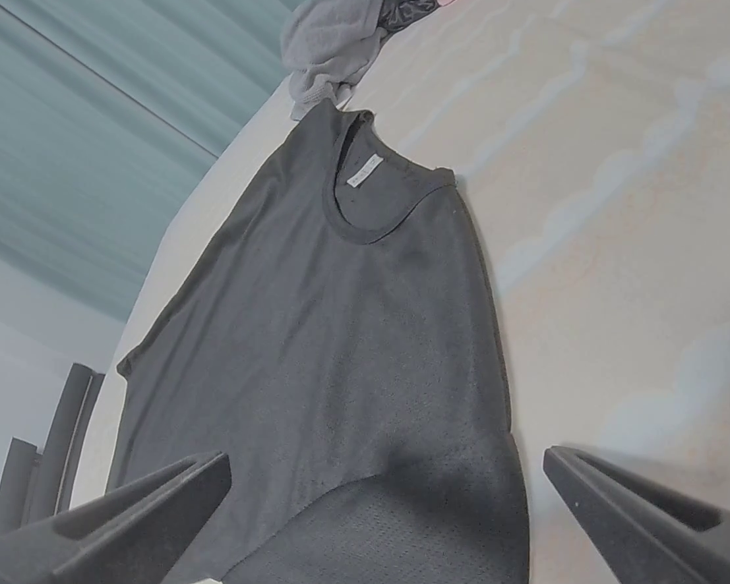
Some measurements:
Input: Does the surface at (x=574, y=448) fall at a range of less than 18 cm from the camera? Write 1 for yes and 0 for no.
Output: 1
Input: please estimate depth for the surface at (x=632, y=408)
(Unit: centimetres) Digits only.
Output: 7.9
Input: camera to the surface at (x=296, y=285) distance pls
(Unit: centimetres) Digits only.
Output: 24.5
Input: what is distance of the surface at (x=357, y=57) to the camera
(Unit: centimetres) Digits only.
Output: 42.4
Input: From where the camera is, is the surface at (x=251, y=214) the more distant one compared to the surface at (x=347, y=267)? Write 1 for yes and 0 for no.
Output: 1
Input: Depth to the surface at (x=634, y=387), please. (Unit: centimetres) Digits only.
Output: 8.1
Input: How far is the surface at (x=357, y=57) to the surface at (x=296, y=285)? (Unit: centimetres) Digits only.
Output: 37.4
